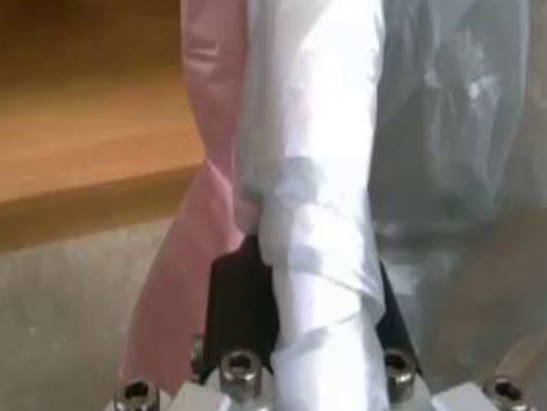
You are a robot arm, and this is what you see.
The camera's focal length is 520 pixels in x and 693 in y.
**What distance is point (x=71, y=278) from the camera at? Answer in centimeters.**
About 42.8 cm from the camera.

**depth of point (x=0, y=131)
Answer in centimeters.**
39.4 cm.

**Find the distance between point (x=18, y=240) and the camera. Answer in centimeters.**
Depth: 42.0 cm.

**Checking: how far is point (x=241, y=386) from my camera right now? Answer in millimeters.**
Point (x=241, y=386) sits about 99 mm away.

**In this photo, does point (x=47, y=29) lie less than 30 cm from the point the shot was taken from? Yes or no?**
No.

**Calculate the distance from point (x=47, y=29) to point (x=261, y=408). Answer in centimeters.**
roughly 43.0 cm

